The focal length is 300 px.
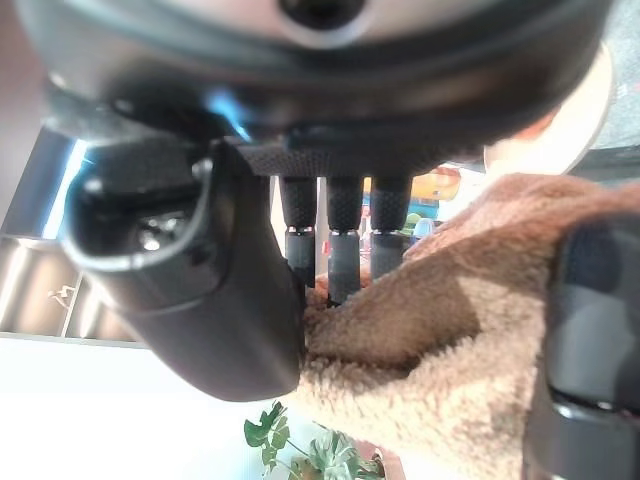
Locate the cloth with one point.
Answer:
[430,350]

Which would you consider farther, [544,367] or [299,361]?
[299,361]

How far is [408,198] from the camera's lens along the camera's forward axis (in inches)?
5.05

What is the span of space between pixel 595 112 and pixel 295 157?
0.425 m

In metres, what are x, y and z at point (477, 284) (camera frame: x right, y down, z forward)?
(0.037, 0.008, 0.070)

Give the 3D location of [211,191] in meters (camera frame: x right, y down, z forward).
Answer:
(-0.019, -0.010, 0.053)

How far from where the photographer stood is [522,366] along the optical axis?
0.216ft

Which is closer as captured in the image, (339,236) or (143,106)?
(143,106)

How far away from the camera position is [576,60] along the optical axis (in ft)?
0.163

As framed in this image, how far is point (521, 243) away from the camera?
6.5 centimetres

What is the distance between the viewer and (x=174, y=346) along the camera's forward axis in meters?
0.068

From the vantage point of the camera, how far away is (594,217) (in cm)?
5.4

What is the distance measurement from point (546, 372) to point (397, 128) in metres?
0.057

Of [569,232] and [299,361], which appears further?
[299,361]

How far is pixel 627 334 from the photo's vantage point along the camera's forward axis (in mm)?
51

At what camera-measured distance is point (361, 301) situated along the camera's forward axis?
0.273 ft

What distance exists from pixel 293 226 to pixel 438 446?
0.325 ft
